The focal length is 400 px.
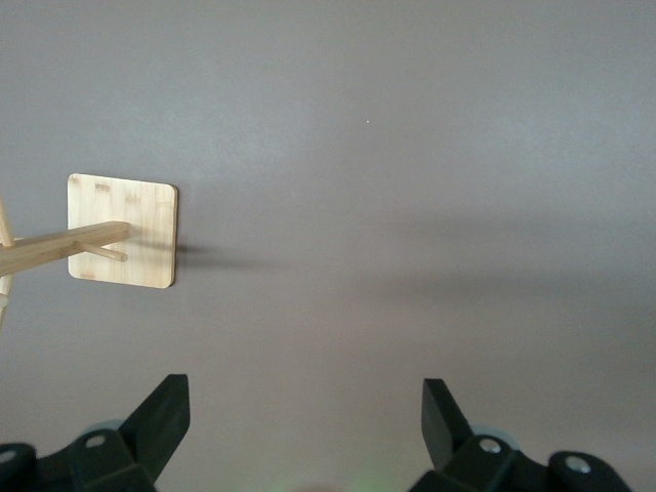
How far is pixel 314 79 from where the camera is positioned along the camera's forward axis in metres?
0.563

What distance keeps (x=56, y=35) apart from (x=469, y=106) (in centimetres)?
59.3

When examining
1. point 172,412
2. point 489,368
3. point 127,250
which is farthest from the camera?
point 489,368

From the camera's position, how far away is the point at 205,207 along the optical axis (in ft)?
1.960

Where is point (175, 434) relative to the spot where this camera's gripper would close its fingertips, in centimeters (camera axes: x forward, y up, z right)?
(-2.5, -0.3, -4.5)

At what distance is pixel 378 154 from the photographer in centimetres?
58.1

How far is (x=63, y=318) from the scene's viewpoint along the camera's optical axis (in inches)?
24.89

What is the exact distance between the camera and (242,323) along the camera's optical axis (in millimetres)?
631

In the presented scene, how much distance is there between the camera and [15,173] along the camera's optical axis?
0.591m

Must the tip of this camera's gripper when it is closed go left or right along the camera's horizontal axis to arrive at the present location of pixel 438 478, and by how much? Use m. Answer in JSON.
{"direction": "right", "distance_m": 0.034}

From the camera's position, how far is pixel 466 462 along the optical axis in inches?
4.01

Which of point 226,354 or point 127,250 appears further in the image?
point 226,354

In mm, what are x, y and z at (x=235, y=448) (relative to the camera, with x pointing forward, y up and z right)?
(672, -337, -163)

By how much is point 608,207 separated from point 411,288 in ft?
1.044

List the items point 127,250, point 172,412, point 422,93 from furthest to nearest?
point 127,250 > point 422,93 > point 172,412

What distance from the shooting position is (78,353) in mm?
643

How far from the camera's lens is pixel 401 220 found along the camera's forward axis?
0.598 metres

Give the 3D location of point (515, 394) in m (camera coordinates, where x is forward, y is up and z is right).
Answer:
(0.648, -0.236, 0.302)

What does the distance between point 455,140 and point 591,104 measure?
200 mm

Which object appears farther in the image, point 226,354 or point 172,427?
point 226,354

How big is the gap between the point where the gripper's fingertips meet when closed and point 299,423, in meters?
0.549

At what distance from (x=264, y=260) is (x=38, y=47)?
438 millimetres

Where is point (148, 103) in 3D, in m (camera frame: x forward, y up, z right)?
(0.571, 0.213, -0.265)

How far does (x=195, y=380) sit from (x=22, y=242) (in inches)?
13.61

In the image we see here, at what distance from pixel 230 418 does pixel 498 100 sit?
650 mm

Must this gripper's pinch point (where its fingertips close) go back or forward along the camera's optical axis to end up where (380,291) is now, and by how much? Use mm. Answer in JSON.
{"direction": "forward", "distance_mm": 454}
